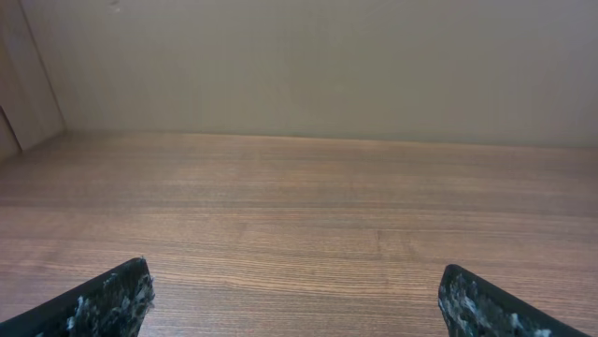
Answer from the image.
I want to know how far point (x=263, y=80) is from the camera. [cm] I'd estimate 59.5 cm.
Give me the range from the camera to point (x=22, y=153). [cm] The depth is 55.3 cm.
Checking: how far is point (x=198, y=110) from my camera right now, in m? It's 0.634 m away.
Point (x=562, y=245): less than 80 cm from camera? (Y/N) Y
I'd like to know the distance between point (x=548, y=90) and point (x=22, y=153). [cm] I get 99.0 cm.
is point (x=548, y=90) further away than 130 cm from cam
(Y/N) N
